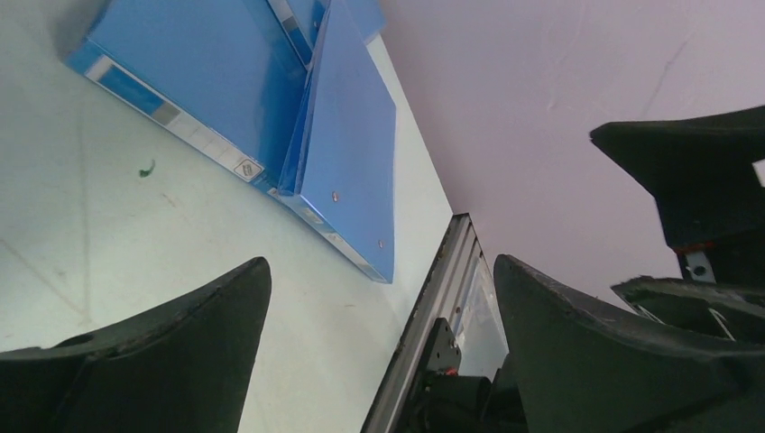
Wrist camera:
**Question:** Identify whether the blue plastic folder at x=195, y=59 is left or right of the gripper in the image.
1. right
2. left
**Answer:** 2. left

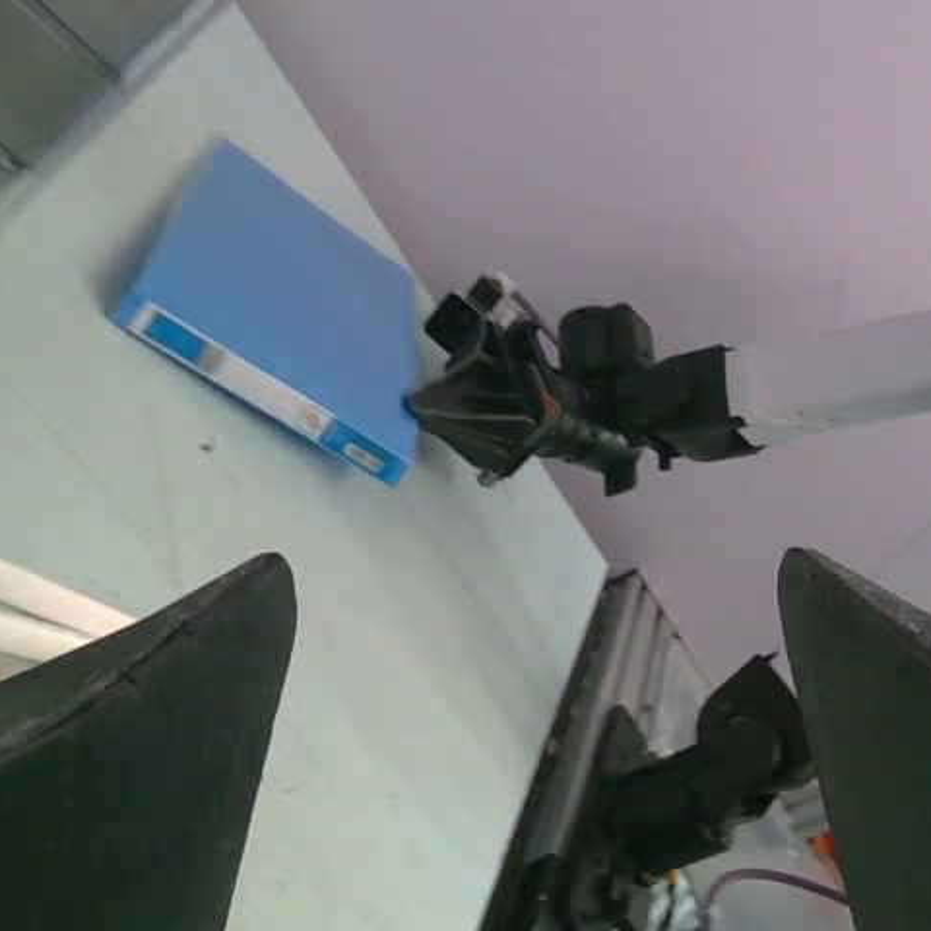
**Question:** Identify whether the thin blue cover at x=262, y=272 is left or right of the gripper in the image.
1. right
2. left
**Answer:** 2. left

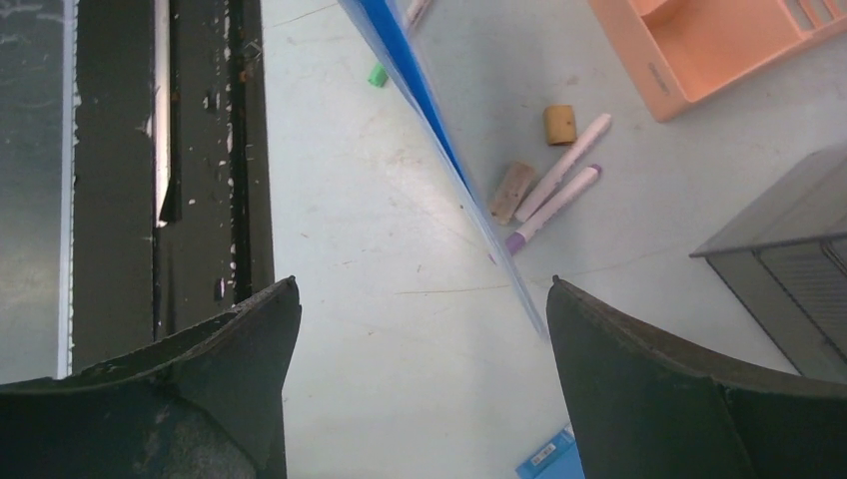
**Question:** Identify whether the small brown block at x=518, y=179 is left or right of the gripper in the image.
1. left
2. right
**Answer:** 2. right

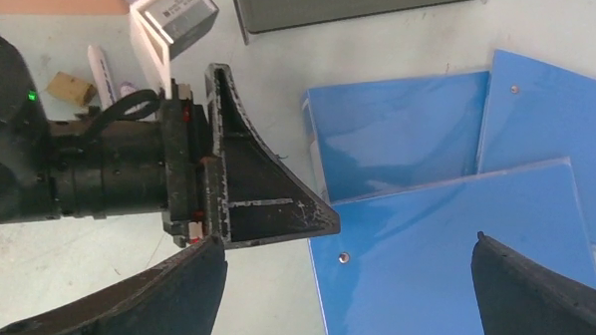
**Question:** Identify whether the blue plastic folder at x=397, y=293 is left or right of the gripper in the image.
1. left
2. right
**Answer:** 2. right

